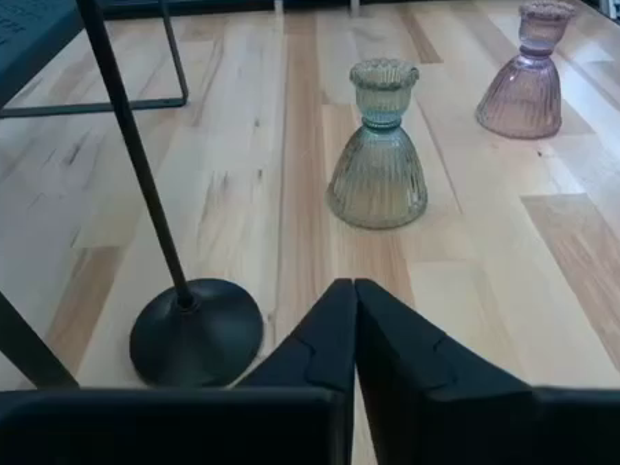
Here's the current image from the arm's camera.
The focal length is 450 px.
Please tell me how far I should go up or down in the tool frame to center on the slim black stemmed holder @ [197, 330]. Down 7.2 cm
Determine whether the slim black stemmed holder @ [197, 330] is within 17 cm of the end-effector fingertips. Yep
